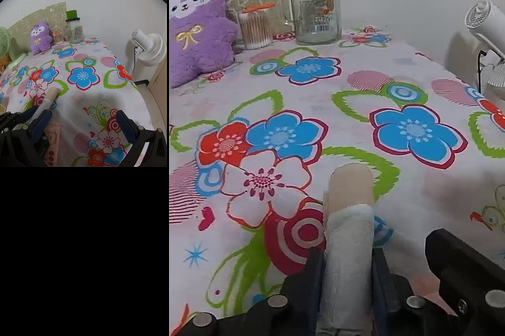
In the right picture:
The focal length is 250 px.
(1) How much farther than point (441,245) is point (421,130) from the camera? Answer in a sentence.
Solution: The gap is 4.6in.
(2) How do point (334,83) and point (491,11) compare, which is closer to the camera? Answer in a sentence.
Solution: I'd say point (334,83).
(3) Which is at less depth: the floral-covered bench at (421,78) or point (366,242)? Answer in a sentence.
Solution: That would be point (366,242).
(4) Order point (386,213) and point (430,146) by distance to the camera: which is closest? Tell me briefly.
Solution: Going with point (386,213).
